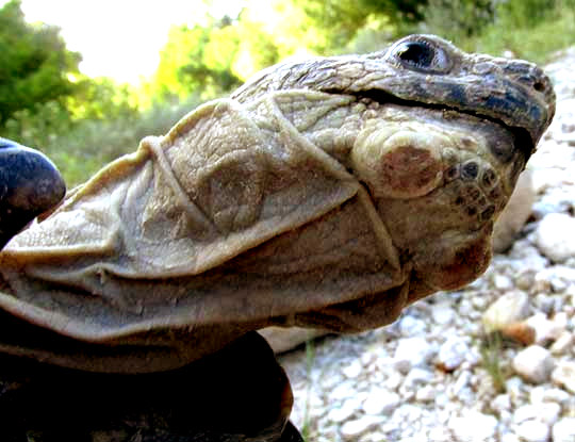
- farther one between the white limestone rock at pixel x=534, y=364 and the spot at x=2, y=231: the white limestone rock at pixel x=534, y=364
- the spot at x=171, y=284 camera distance: 14.8 inches
- the spot at x=75, y=341 camera distance: 14.8 inches
- the spot at x=96, y=191 distance from viewpoint: 16.0 inches
